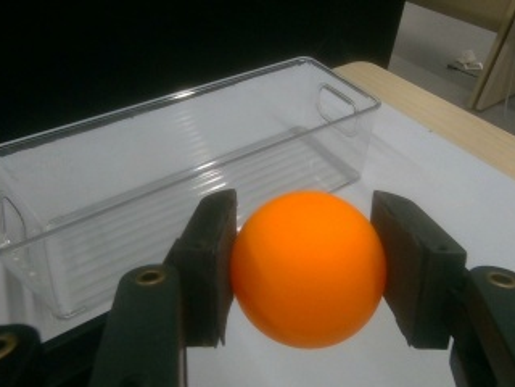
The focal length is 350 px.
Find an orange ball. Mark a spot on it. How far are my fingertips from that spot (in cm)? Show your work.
Where the fingertips would meet: pixel (299, 213), depth ≈ 11.2 cm
Orange ball: pixel (308, 258), depth ≈ 7.4 cm
Forward = object depth − fingertip depth = 7.4 − 11.2 = -3.8 cm
Right of the fingertips ≈ -0.1 cm
Down from the fingertips ≈ 0.7 cm
Distance = √(forward² + right² + down²) = √((-3.8)² + (-0.1)² + 0.7²) = 3.9 cm
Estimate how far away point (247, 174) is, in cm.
22.8
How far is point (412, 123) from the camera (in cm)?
36.4
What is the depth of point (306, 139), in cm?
23.4
